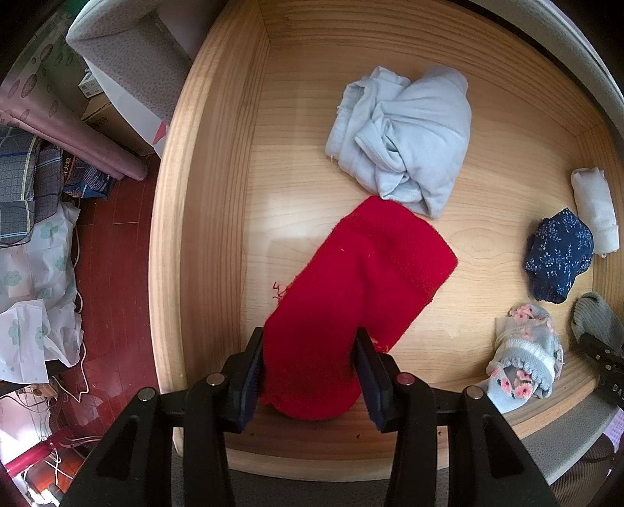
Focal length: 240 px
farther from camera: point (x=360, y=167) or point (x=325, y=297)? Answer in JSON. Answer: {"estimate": "point (x=360, y=167)"}
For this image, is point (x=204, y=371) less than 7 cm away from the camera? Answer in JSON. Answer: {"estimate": false}
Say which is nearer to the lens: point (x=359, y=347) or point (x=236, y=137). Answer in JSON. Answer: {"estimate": "point (x=359, y=347)"}
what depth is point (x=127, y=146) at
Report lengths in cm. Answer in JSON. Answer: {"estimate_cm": 40.1}
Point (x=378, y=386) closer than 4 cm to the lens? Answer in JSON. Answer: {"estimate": false}
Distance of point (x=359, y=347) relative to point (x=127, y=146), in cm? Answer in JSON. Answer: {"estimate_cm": 64.4}
